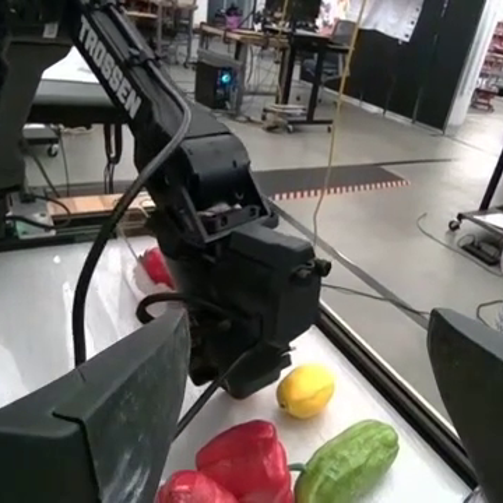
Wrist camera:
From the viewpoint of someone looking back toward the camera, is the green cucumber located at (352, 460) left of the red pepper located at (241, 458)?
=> yes
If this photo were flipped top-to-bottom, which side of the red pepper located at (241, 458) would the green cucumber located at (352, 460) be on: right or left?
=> right
